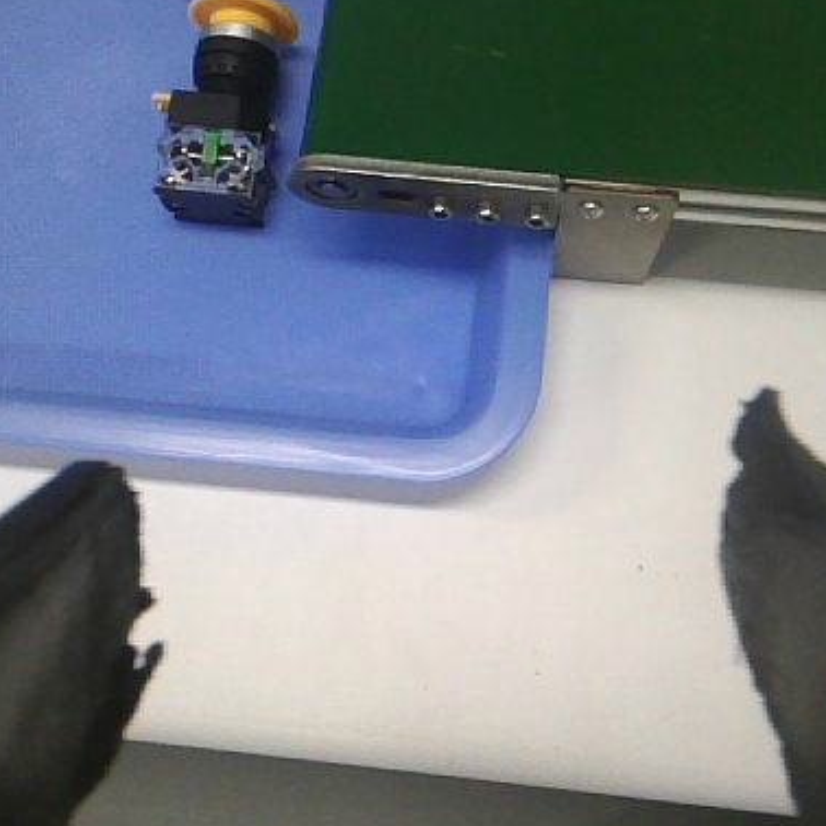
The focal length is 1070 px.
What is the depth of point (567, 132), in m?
0.313
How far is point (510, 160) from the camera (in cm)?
30.9
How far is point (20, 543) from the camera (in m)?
0.095
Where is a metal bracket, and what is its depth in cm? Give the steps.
Pixel: (612, 223)
Edge pixels: (557, 226), (662, 236)
Size in the image = sqrt((662 - 557)^2 + (236 - 226)^2) = 105 px
Physical size: about 3.2 cm
Distance from the camera = focal length * physical size / size in the image = 1070 * 3.2 / 105 = 32.6 cm
